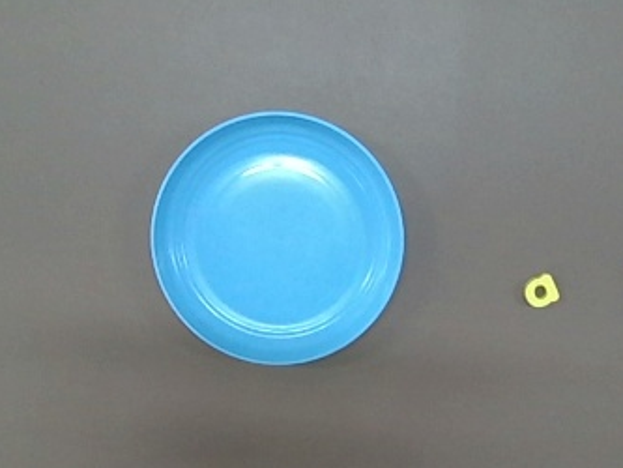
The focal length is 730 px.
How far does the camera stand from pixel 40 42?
582 millimetres

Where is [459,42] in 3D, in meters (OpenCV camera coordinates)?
(0.113, -0.146, 0.581)

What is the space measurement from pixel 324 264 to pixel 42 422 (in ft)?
0.921

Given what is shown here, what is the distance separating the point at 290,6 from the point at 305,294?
223mm

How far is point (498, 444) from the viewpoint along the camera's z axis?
60.8 cm

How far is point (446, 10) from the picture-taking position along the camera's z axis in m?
0.579

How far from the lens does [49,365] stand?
0.604m

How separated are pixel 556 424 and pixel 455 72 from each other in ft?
0.993

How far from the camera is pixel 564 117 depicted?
1.920 ft

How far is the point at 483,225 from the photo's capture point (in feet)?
1.945

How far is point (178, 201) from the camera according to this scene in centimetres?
57.7

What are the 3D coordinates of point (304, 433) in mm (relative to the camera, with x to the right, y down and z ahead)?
(-7, 171, 608)

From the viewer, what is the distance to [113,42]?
581mm

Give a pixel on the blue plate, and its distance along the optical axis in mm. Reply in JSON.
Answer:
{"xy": [277, 238], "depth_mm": 588}

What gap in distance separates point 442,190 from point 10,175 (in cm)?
34.9
